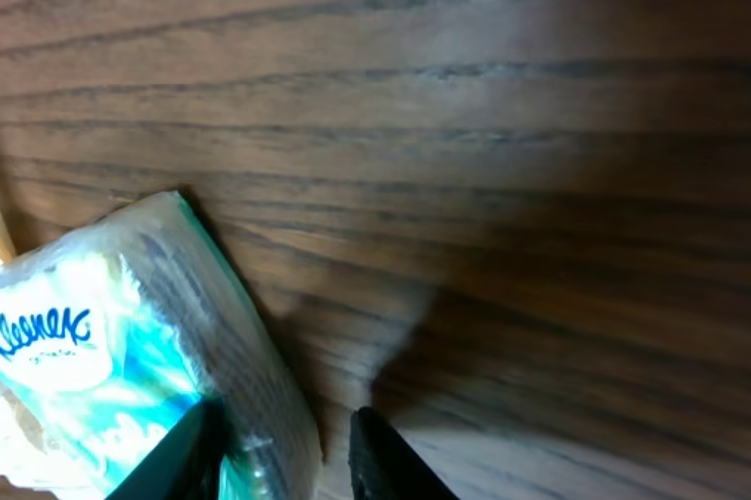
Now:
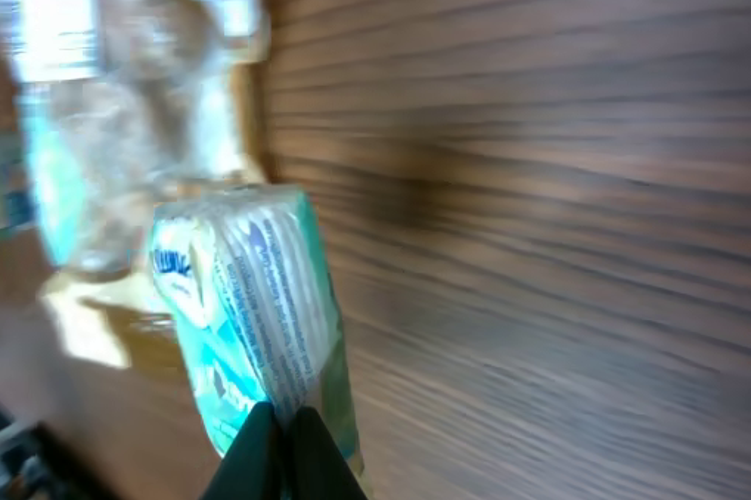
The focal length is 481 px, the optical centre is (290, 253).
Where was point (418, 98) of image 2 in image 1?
[204, 156]
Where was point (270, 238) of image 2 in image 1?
moved
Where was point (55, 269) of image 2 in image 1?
out of view
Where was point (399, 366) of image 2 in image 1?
hidden
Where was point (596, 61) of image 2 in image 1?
[475, 127]
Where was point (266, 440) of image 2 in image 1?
on the gripper
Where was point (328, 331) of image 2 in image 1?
moved
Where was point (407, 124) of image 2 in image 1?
[196, 195]
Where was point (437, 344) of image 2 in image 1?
hidden
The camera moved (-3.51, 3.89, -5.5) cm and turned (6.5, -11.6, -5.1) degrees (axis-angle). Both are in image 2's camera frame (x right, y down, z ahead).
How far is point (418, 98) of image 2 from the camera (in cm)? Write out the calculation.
Match in image 1: (204, 156)
Lens distortion: small
Corrected for the turn = (204, 156) rotated by (-6.5, 11.6, 5.1) degrees = (309, 210)
Shift in y = 210 − 98 = 112 px
Pixels from centre = 210 − 253 = -43 px
Depth = (focal length × move down − pixels from centre × move ahead) / shift = (481 × 3.89 − (-43) × (-5.5)) / 112 = (1871.09 − 236.5) / 112 = 1634.59 / 112 = 14.6 cm
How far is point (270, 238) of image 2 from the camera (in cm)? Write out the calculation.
Match in image 1: it moved, so can't triangulate
Depth by eye ≈ 8.8 cm
